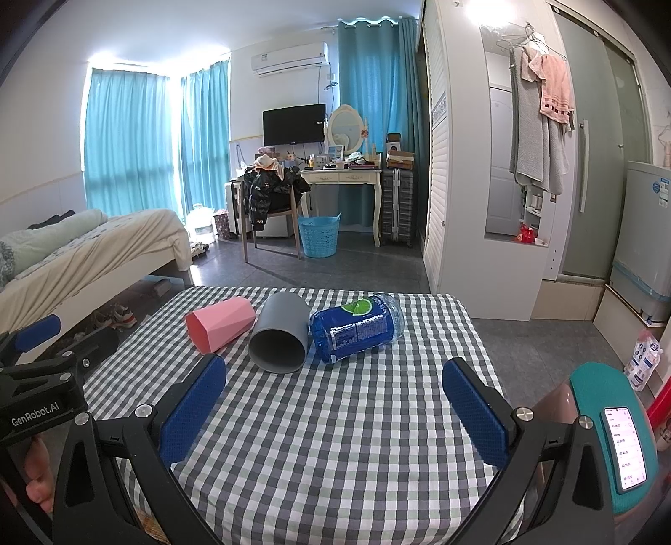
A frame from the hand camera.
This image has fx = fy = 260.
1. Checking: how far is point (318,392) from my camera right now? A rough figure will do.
0.28 m
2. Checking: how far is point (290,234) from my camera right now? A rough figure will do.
2.70 m
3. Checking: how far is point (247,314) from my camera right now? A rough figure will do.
0.37 m
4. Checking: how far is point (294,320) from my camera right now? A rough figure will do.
0.31 m
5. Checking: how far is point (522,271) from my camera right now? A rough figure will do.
1.08 m
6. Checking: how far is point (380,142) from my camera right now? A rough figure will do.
2.39 m
